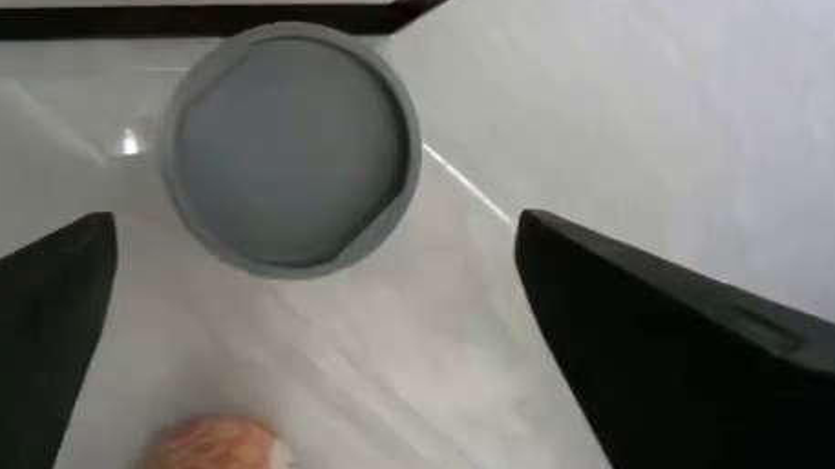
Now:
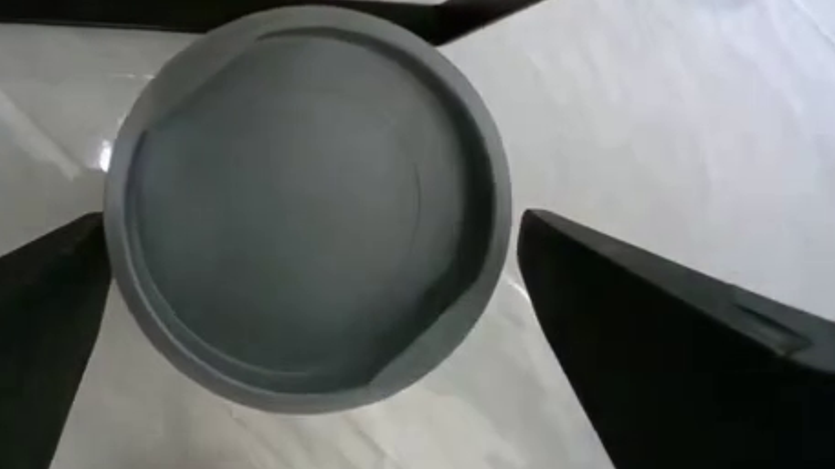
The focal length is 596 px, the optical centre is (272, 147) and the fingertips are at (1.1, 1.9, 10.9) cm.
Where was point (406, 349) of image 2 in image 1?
[353, 240]
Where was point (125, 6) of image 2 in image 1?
[136, 22]
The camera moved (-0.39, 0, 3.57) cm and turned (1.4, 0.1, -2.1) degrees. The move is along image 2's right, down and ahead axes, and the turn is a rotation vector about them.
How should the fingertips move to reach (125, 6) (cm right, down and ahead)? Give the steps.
In image 1: (136, 22)
Lens distortion: small
Corrected for the turn = (136, 22) rotated by (-1.4, -0.1, 2.1) degrees = (140, 32)
Parallax in y = 32 - 6 = 26 px
Pixels from centre = 32 - 147 = -115 px
Depth = (focal length * move down - pixels from centre * move ahead) / parallax = (596 * 0 - (-115) * 3.57) / 26 = (0 - (-410.55)) / 26 = 410.55 / 26 = 15.8 cm
Right of the camera = (x - centre x) * depth / focal length = (125 - 272) * 15.8 / 596 = -3.9 cm
Down from the camera = (y - centre y) * depth / focal length = (6 - 147) * 15.8 / 596 = -3.7 cm
Offset = (right, down, depth) - fingertips = (-3.9, -3.7, 15.8) - (1.1, 1.9, 10.9) = (-5.0, -5.6, 4.9) cm
Between the fingers? no
